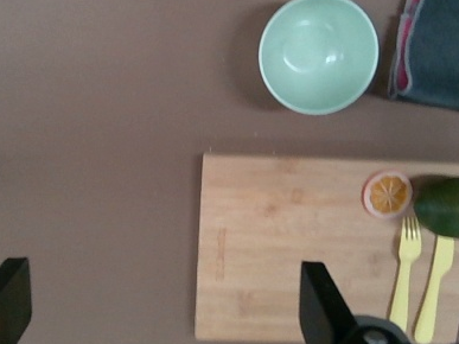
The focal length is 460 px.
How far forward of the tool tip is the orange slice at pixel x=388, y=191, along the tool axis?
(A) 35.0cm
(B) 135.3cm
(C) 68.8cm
(A) 35.0cm
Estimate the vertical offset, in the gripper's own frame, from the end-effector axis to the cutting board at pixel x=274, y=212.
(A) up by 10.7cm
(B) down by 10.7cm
(B) down by 10.7cm
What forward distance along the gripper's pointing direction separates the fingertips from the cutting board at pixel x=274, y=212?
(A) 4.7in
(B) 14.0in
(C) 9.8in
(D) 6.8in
(B) 14.0in
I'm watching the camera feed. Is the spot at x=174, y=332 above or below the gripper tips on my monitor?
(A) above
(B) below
(B) below
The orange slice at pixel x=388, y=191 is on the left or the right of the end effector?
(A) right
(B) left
(A) right
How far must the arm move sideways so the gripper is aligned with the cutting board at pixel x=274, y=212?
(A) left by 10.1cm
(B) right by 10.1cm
(B) right by 10.1cm
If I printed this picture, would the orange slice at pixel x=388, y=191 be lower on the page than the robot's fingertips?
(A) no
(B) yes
(A) no
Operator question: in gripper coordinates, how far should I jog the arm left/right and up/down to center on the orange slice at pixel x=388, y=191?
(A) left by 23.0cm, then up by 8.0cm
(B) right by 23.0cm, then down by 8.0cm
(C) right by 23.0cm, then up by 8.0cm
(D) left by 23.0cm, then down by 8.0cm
(B) right by 23.0cm, then down by 8.0cm
